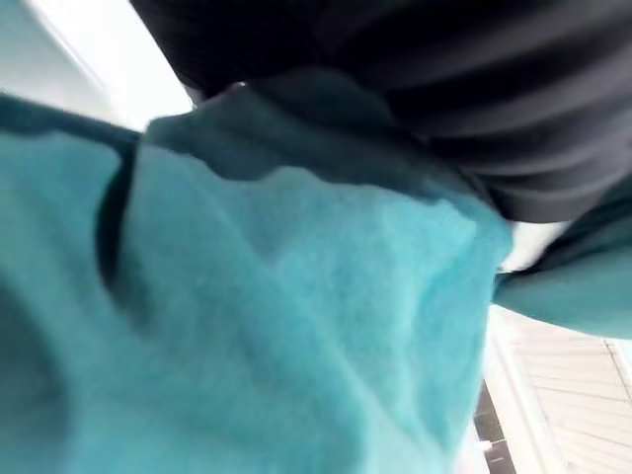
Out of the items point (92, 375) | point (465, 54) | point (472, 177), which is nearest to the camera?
point (92, 375)

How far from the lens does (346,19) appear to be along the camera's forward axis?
2.64 inches

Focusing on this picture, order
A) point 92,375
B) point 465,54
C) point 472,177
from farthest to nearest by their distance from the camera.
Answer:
point 472,177 → point 465,54 → point 92,375

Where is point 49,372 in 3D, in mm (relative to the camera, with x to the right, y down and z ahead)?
(-31, 14, 33)

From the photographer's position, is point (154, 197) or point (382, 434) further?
point (382, 434)

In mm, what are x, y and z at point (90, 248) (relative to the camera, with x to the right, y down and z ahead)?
(-31, 0, 40)

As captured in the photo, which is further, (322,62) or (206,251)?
(322,62)

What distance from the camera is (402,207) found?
0.063 metres

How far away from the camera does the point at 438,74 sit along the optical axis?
64mm

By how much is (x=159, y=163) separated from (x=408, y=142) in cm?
6.4

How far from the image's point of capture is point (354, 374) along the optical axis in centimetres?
5.3

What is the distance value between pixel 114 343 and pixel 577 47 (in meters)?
0.118

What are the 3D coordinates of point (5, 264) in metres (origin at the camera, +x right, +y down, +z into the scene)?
(-0.035, 0.002, 0.033)

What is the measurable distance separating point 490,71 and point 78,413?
0.088 m

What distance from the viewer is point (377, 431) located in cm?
6.2

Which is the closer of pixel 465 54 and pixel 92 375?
pixel 92 375

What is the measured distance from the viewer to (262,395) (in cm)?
4.4

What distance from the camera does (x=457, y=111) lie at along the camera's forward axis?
2.77 inches

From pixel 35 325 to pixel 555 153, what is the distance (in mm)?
106

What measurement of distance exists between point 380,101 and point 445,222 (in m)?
0.039

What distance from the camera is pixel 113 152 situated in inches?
1.75

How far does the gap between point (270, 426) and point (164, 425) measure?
0.014 metres

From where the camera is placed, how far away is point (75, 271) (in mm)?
38
